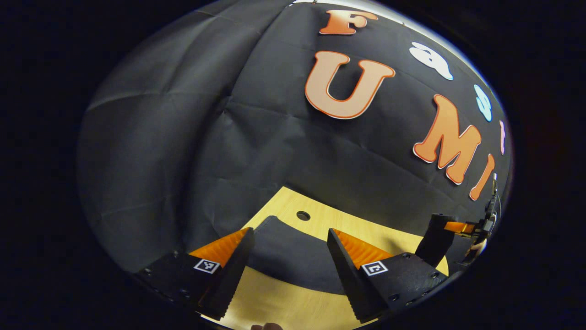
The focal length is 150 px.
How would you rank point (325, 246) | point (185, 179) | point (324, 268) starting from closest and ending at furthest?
1. point (324, 268)
2. point (325, 246)
3. point (185, 179)

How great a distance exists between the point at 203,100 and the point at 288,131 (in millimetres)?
387

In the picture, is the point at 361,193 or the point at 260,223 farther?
the point at 361,193

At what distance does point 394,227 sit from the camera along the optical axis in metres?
0.594

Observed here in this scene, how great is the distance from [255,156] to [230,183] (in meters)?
0.203

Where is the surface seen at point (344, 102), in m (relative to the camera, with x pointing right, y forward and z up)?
(0.187, 0.453, 0.266)

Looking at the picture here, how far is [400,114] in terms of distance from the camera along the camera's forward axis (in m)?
0.388

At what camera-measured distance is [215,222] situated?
71.2 cm

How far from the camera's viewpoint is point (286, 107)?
1.849ft

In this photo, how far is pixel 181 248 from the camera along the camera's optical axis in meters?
0.588

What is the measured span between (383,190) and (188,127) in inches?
33.08

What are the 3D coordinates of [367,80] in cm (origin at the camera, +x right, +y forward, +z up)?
(26.8, 38.0, 34.9)

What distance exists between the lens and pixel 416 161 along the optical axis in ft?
1.392

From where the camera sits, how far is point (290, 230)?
0.435m

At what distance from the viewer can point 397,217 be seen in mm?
566

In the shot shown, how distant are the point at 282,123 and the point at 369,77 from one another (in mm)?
421

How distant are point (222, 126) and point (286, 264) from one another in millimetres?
637

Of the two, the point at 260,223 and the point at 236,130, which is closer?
the point at 260,223

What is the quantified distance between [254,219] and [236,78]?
0.637 metres

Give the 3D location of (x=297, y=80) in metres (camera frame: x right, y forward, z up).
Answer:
(0.021, 0.507, 0.407)

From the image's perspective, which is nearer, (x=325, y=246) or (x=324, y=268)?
(x=324, y=268)

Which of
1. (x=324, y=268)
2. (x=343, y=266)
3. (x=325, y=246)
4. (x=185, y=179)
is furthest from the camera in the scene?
(x=185, y=179)

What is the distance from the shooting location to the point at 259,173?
70.6 cm
